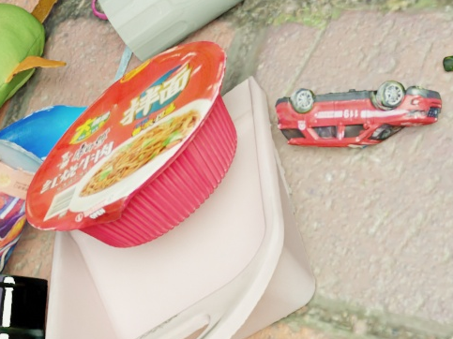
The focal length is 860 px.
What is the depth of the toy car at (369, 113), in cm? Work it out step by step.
Edge pixels: (277, 122), (441, 107)
Actual size: about 11.9 cm
Size in the image = sqrt((441 - 277)^2 + (122 - 107)^2) = 165 px
Distance from the camera = focal length * actual size / size in the image = 860 * 11.9 / 165 = 62.0 cm
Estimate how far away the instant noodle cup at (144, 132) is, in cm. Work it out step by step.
Edge pixels: (37, 228), (220, 46)
Actual size: about 19.5 cm
Size in the image = sqrt((220 - 37)^2 + (228 - 46)^2) = 258 px
Distance from the camera = focal length * actual size / size in the image = 860 * 19.5 / 258 = 65.0 cm
